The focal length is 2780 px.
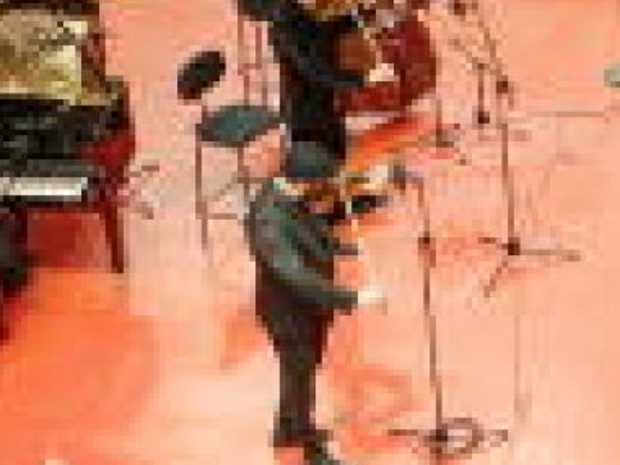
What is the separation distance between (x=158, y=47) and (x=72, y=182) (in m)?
2.97

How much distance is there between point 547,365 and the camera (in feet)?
38.5

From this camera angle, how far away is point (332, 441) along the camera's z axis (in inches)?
445

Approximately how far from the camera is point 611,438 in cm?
1124

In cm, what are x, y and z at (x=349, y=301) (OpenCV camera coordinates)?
(14, 25, 1012)

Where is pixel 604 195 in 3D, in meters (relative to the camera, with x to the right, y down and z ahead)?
(1.35, -0.17, 13.12)

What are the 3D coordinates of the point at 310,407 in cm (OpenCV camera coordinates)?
(0, 69, 1107)

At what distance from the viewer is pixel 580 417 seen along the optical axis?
447 inches

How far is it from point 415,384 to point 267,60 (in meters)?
3.45

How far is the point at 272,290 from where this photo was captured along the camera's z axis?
10.5 meters

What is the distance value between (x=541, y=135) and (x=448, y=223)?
101 cm

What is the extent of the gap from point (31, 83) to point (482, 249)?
2.19m

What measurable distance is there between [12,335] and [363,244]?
1701 millimetres

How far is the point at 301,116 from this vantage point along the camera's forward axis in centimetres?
1322

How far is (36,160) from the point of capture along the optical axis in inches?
495

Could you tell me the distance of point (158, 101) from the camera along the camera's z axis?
47.5ft

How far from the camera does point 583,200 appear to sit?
13.1 m
